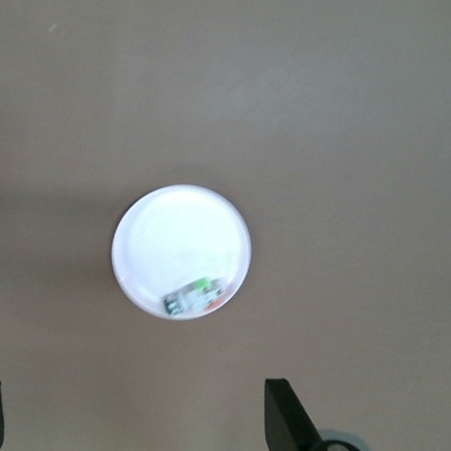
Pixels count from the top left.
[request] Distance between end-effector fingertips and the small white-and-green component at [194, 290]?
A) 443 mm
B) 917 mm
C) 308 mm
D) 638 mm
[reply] A)
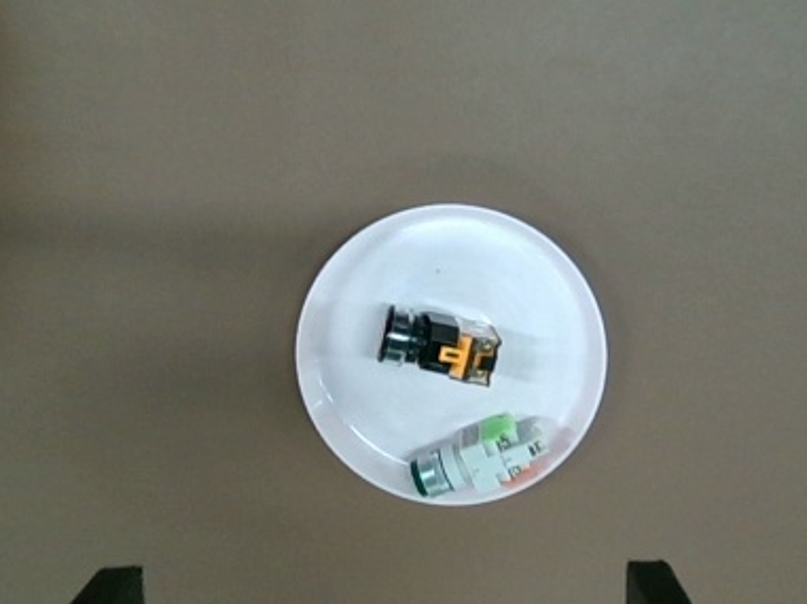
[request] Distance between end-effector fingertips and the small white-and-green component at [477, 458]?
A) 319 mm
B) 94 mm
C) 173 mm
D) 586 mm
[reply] A)
